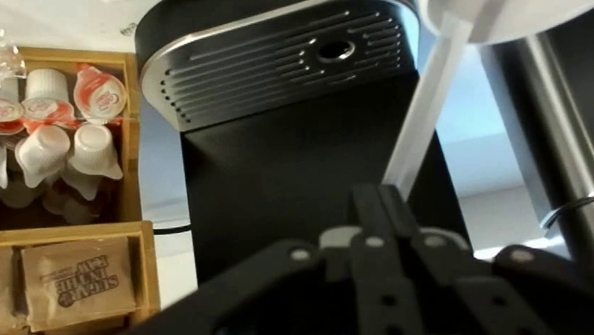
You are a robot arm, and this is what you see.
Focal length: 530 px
Prompt: Estimate how far from the lens pixel 414,198 is.
Response: ~388 mm.

Prompt: What depth would a depth sensor at the camera report for pixel 415,39?
Response: ~381 mm.

Prompt: How far back from the lens is pixel 318,121?
Response: ~427 mm.

Prompt: Distance from camera: which is greater, pixel 274,164 or pixel 174,47?
Response: Pixel 274,164.

Prompt: Give an estimate of the distance between pixel 415,39 and pixel 318,121.
Response: ~98 mm.

